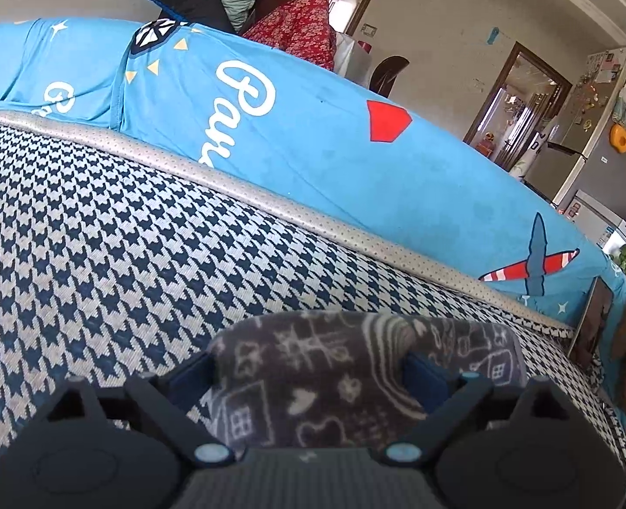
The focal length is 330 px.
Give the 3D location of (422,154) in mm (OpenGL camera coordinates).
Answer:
(135, 126, -374)

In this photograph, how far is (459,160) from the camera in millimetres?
378

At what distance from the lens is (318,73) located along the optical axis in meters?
0.356

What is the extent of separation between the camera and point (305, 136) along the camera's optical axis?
1.198 ft

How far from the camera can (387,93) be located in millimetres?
1884

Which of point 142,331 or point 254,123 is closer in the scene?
point 142,331

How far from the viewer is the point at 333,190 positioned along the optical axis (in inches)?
15.11

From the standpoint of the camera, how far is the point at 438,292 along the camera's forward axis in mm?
373

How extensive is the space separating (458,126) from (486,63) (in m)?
0.889

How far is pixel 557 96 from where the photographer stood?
2772 millimetres

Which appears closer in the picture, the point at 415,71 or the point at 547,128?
the point at 547,128

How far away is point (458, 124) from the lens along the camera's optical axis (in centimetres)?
331.4

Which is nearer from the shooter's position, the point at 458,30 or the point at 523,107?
the point at 458,30

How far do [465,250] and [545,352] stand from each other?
0.201 m

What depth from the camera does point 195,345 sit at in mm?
198

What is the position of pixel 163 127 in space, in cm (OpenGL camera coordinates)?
(-18.4, 16.2, -35.4)

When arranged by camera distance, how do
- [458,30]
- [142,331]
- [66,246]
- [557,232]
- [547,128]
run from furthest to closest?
1. [458,30]
2. [547,128]
3. [557,232]
4. [66,246]
5. [142,331]

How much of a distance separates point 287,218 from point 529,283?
37.4cm

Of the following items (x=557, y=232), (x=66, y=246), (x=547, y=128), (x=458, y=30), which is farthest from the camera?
(x=458, y=30)

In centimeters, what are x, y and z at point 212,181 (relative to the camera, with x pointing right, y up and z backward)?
(-11.2, 8.3, -34.8)

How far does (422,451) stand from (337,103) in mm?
373

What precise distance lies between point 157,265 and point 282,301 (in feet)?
0.347

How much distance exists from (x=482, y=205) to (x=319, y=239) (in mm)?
229
